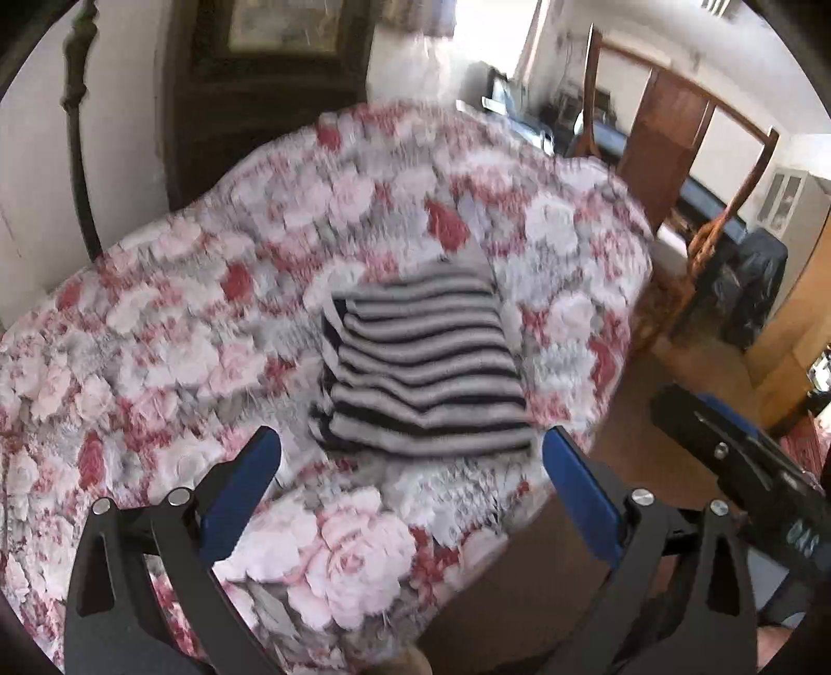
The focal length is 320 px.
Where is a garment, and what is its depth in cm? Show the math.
Position in the image: (420, 374)
Edge pixels: (322, 368), (512, 353)
Apparent span = sqrt((512 - 322)^2 + (368 - 353)^2) = 191 px
Physical span ≈ 18.9 cm
Distance = focal length * physical span / apparent span = 320 * 18.9 / 191 = 31.7 cm
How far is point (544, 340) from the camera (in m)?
0.351
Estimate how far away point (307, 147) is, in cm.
46.3
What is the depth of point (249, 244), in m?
0.477
